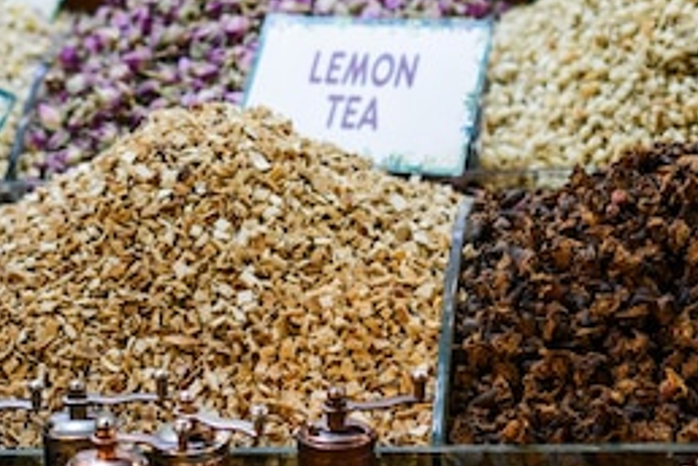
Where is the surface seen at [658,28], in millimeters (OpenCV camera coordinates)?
(390, -258, 2723)

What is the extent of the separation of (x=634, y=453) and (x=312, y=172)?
1.80 feet

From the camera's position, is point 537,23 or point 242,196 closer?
point 242,196

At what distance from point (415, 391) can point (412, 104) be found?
27.4 inches

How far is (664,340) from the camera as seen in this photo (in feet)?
6.93

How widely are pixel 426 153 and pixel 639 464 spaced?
72 centimetres

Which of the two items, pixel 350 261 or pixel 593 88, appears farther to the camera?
pixel 593 88

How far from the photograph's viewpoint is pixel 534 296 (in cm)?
218

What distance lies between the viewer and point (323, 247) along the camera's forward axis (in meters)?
2.27

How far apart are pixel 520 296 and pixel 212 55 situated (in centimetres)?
83

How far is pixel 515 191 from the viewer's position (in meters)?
2.45

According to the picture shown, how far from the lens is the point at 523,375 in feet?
6.94

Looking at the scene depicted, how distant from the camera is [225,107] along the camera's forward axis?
2.43 metres

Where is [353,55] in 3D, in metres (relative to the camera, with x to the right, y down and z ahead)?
(0.01, -0.23, 2.74)

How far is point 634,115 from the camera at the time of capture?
263 centimetres

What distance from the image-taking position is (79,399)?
2.03m

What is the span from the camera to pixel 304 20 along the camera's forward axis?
281 cm

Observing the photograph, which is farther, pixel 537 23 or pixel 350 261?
pixel 537 23

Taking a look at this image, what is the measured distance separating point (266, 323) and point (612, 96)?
2.21 ft

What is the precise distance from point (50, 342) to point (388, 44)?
731mm

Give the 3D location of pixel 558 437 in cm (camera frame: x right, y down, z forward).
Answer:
(20, 19, 204)
